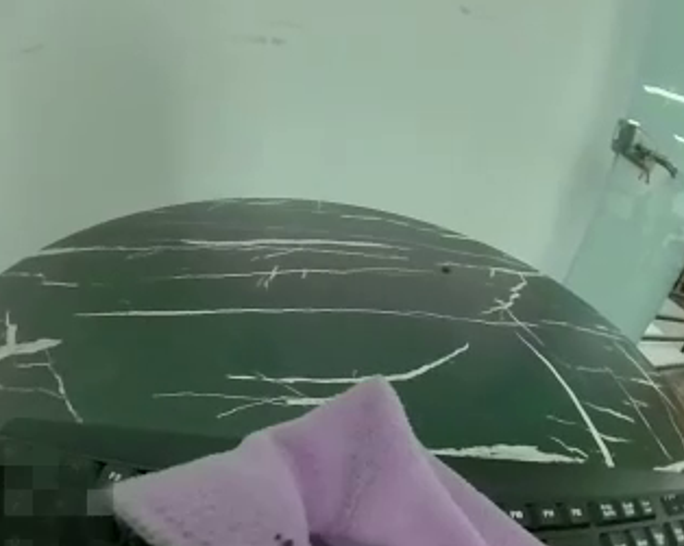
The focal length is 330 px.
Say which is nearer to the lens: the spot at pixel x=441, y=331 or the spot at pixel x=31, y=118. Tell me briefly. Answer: Closer: the spot at pixel x=441, y=331
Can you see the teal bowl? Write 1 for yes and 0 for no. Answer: 0
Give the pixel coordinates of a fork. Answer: I can't tell, because I don't see any fork.
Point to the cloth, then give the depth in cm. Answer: x=343, y=501, 10 cm
